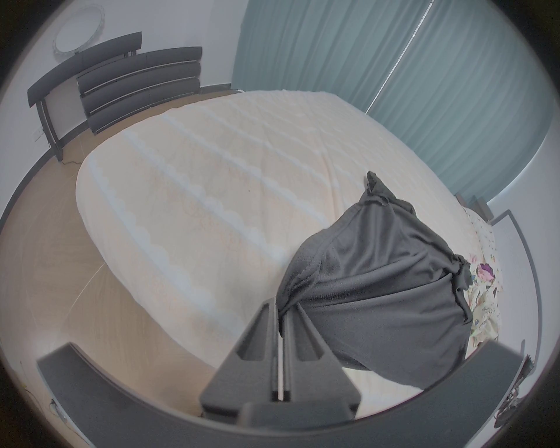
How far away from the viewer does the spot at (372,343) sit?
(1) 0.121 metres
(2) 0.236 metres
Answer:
1
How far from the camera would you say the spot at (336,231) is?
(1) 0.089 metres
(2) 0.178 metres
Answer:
2
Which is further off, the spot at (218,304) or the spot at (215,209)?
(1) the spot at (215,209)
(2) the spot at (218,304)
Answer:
1
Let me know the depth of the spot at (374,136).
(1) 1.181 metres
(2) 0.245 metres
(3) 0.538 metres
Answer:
3
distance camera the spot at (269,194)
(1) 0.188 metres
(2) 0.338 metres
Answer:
1
